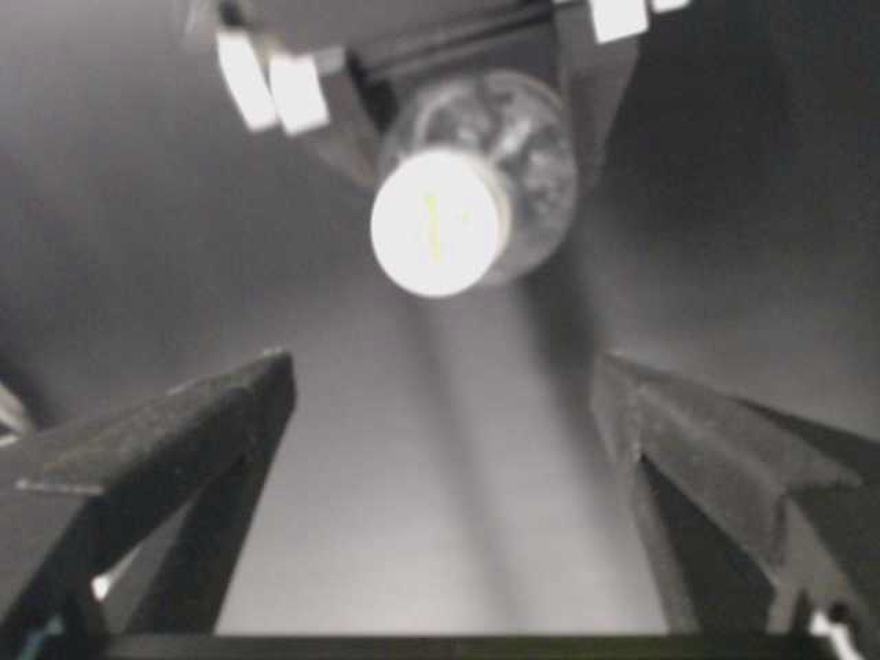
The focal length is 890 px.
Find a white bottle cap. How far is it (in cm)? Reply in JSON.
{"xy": [442, 209], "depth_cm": 21.2}
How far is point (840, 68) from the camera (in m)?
0.371
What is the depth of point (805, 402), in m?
0.412
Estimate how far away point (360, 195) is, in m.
0.419
